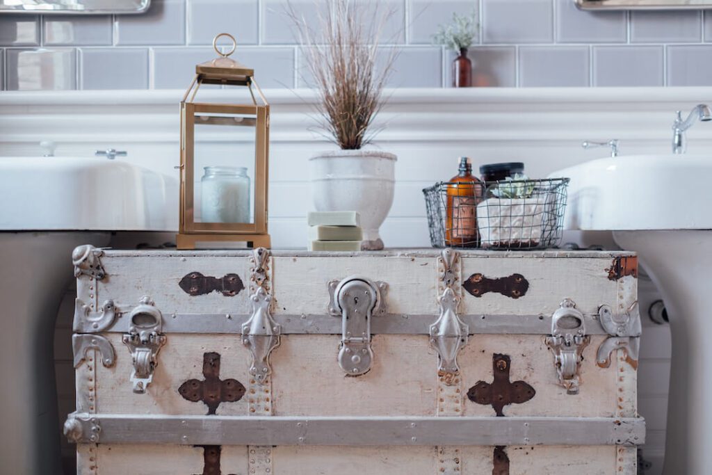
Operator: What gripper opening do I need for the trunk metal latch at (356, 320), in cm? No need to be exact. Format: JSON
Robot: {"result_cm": 8}
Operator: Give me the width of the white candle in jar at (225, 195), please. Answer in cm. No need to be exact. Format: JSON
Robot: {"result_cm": 8}
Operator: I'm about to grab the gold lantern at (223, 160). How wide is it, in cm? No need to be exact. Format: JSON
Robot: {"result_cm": 15}
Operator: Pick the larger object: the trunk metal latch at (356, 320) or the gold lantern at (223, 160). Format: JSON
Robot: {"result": "gold lantern"}
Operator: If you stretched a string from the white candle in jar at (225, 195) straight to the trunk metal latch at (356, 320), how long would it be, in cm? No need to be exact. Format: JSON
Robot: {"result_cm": 32}
